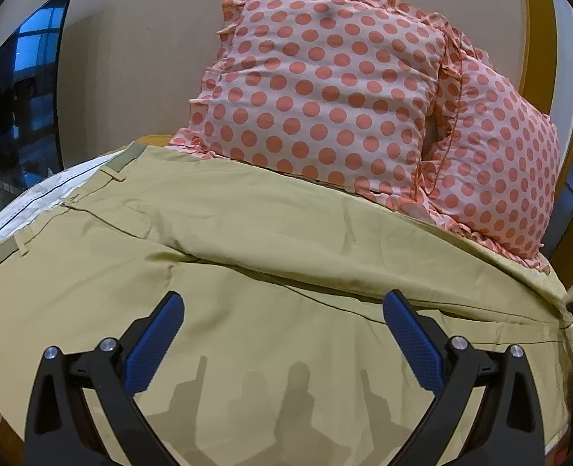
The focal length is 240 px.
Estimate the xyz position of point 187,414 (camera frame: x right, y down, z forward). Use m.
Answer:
(-0.061, 0.113, 0.107)

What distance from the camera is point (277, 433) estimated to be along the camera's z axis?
110 millimetres

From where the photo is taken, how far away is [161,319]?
0.084 meters

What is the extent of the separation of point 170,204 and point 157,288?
122 millimetres

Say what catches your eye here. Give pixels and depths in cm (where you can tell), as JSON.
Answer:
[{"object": "dark screen", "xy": [24, 100]}, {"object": "pants", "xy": [270, 245], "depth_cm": 21.5}]

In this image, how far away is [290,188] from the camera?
34.4cm

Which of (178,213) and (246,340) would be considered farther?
(178,213)

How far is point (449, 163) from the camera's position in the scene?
396mm

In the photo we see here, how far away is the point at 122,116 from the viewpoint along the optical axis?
51.9 centimetres

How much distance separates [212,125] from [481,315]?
0.504 metres

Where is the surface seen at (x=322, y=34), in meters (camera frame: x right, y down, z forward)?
(0.065, -0.347, 0.312)

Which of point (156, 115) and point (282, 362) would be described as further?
point (156, 115)

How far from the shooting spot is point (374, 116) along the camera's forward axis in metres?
0.356

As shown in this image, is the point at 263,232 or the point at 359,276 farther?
the point at 263,232

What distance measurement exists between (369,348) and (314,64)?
1.356 feet

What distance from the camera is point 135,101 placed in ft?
1.621

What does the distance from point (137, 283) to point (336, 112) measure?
1.210 ft

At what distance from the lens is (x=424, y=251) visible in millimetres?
275
